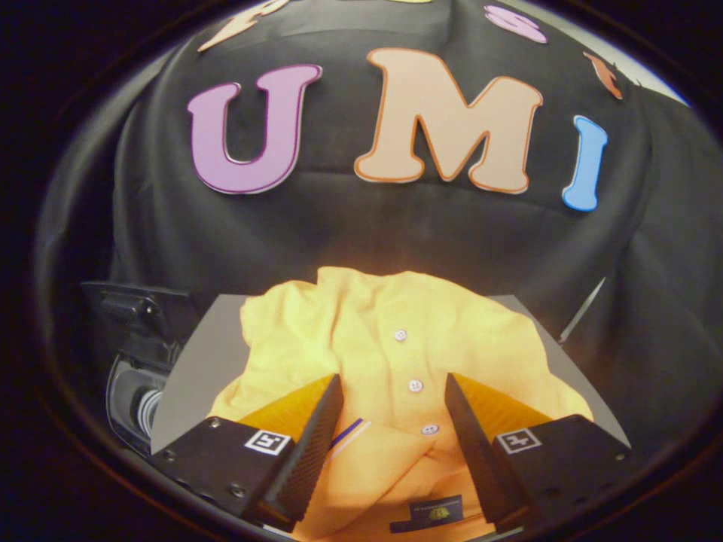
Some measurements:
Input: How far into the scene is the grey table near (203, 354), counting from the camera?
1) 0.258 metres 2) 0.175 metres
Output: 1
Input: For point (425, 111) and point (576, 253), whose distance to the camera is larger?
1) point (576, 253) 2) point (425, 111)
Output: 1
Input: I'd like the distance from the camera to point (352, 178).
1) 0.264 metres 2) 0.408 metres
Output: 2
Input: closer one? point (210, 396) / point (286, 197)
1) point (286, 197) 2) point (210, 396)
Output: 2
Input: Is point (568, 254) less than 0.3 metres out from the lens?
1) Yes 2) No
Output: 2
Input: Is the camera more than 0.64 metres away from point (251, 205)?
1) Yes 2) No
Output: 2
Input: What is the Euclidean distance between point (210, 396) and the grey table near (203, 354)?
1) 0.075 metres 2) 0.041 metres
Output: 1
